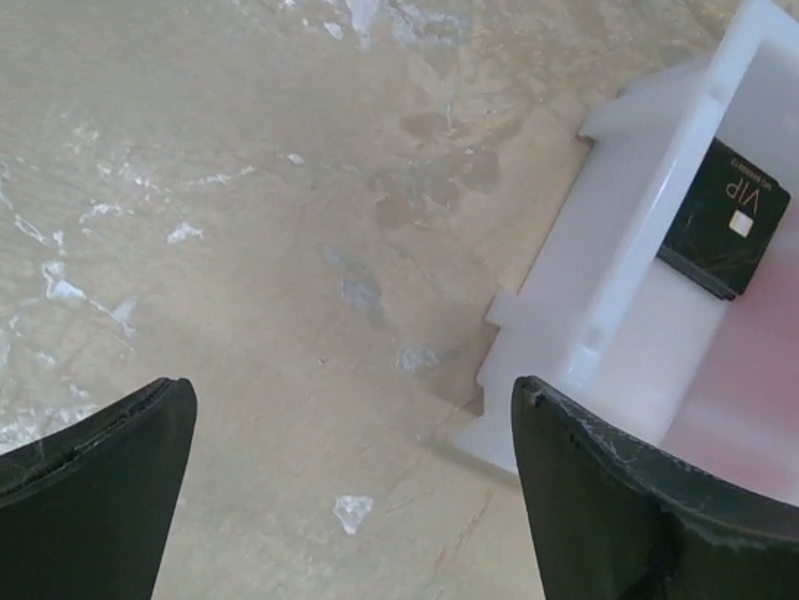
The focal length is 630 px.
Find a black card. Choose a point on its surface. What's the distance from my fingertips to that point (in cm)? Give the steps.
Where the fingertips would meet: at (350, 391), depth ~ 14.8 cm
Black card: at (733, 206), depth ~ 28.3 cm
Ahead = object depth - fingertip depth = 28.3 - 14.8 = 13.5 cm
Right of the fingertips ~ 16.6 cm
Down from the fingertips ~ -6.1 cm
Total distance = sqrt(ahead**2 + right**2 + down**2) = sqrt(13.5**2 + 16.6**2 + (-6.1)**2) = 22.2 cm
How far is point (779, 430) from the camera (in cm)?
24.6
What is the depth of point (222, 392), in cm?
24.9
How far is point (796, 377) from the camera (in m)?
0.25
